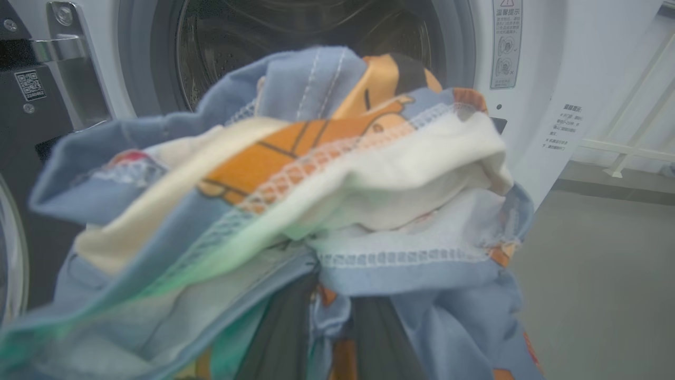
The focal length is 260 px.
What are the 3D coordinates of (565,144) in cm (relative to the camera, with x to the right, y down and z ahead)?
(22.5, -4.1, 25.4)

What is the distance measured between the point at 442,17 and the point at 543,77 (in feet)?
0.351

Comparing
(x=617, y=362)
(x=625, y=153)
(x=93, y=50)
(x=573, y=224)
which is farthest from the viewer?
(x=625, y=153)

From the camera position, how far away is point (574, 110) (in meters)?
0.235

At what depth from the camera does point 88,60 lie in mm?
193

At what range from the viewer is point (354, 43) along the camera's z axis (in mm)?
447

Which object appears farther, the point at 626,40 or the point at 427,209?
the point at 626,40

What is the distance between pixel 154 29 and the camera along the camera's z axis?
0.645 ft

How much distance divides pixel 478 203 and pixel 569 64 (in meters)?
0.225

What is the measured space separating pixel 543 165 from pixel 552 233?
2.604 ft

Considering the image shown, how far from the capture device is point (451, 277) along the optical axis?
7.4 centimetres

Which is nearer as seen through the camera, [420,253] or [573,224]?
[420,253]

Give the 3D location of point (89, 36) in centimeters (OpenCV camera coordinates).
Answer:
(-18.6, -11.2, 18.6)

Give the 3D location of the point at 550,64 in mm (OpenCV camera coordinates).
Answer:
(181, -103, 217)

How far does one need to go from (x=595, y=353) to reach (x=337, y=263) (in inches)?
30.97

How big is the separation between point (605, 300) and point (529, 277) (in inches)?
7.72

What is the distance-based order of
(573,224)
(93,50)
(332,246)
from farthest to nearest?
(573,224) → (93,50) → (332,246)

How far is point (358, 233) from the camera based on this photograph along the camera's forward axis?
74mm

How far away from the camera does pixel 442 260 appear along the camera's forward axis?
0.242ft

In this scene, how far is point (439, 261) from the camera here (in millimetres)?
73

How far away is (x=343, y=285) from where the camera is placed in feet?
0.224

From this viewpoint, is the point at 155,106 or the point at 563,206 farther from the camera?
the point at 563,206

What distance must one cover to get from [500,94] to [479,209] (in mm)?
208
